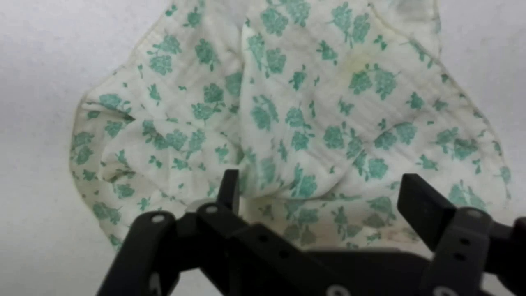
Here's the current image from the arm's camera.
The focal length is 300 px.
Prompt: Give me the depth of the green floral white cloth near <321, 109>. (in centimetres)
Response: Estimated at 17.4 cm.

